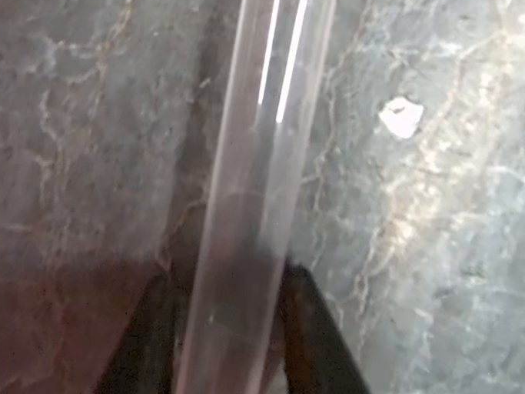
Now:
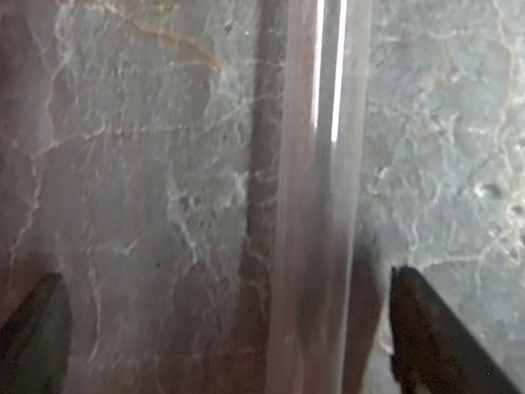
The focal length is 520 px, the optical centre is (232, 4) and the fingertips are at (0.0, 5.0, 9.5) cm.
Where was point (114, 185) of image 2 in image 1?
out of view
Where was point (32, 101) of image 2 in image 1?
out of view
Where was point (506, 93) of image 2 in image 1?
[351, 38]
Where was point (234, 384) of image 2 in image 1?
out of view
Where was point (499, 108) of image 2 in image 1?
[340, 51]
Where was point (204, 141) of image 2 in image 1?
out of view
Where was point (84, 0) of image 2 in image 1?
out of view
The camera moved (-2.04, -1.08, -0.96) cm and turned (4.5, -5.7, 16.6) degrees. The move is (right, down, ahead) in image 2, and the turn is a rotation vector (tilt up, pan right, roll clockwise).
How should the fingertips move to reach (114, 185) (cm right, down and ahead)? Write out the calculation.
In image 1: out of view, so can't triangulate
Depth by eye ~ 10.8 cm
Right of the camera ~ -2.5 cm
Down from the camera ~ 3.5 cm
From the fingertips = (right, down, depth) - fingertips = (-2.5, 3.5, 10.8) - (0.0, 5.0, 9.5) = (-2.5, -1.5, 1.3) cm
Between the fingers? no
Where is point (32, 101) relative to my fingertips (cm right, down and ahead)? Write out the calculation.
In image 1: out of view, so can't triangulate
Depth by eye ~ 11.0 cm
Right of the camera ~ -4.2 cm
Down from the camera ~ 1.9 cm
From the fingertips = (right, down, depth) - fingertips = (-4.2, 1.9, 11.0) - (0.0, 5.0, 9.5) = (-4.2, -3.1, 1.5) cm
Between the fingers? no
